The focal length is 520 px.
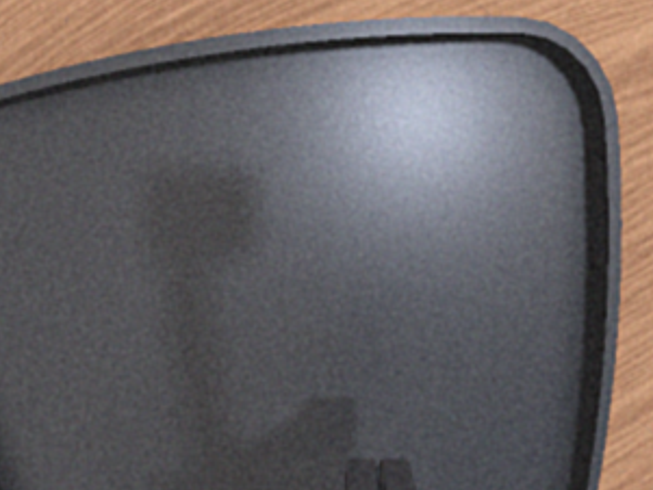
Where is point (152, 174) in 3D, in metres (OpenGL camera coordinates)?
(-0.060, 0.024, -0.171)

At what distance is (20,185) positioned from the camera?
172 mm

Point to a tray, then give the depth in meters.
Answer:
(274, 300), 0.179 meters

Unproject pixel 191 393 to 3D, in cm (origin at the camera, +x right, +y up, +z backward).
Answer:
(-5.1, -5.6, -18.5)

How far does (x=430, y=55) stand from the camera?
0.538 feet

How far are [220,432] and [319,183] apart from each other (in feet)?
0.334

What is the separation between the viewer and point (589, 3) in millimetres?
162

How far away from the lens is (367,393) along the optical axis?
185 millimetres

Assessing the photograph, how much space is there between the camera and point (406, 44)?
16.4cm

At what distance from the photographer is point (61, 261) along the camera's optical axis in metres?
0.176

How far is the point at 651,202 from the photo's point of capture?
0.574 ft

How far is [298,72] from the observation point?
0.542 feet
